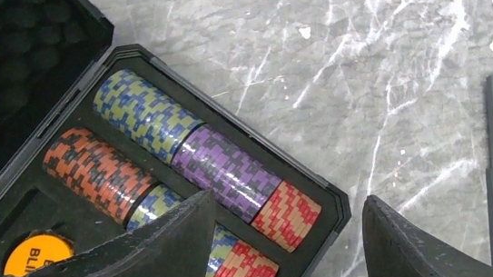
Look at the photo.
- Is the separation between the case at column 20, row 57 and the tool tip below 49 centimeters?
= Yes
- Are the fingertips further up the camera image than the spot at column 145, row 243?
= Yes
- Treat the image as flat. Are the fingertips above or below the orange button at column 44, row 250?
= Above
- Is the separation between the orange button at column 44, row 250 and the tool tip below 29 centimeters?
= Yes
